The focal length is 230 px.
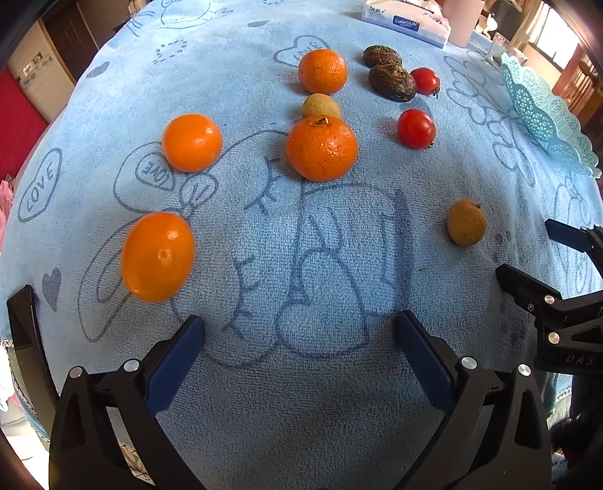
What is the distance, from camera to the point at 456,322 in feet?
0.330

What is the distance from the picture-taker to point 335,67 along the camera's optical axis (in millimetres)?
124

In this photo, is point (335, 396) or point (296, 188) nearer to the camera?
point (335, 396)

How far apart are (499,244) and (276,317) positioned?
0.151 m

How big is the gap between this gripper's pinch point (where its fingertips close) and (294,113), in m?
0.132

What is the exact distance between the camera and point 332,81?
131 millimetres

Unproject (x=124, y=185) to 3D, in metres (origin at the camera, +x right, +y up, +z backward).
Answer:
(-0.129, 0.047, -0.131)

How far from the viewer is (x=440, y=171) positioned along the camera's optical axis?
0.427 feet

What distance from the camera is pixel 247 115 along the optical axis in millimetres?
147

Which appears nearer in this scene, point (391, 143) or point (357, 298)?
point (357, 298)

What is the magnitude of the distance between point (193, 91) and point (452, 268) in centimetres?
24.1

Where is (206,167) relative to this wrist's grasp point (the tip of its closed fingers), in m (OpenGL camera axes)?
(-0.059, 0.087, -0.004)

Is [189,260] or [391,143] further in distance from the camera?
[391,143]

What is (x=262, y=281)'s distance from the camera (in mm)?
109

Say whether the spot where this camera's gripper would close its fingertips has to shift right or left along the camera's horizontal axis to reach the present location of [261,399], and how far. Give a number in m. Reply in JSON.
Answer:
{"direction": "left", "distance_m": 0.018}

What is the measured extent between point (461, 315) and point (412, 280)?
3.8 centimetres

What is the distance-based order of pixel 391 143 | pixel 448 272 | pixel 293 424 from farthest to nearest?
pixel 391 143 > pixel 448 272 > pixel 293 424

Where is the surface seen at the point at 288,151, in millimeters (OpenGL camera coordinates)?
(-5, 51, -114)

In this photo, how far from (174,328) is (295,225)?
0.274ft

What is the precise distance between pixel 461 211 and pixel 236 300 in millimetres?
128

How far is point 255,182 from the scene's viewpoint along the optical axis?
0.415 feet

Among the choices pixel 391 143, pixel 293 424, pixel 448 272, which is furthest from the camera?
pixel 391 143

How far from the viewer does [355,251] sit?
114 millimetres

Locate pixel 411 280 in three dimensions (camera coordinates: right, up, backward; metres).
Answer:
(0.058, -0.016, -0.109)

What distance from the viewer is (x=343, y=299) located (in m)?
0.107

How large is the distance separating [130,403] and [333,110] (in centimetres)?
16.8

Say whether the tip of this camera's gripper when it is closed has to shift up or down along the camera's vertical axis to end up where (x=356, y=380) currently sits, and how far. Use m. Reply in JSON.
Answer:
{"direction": "down", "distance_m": 0.027}
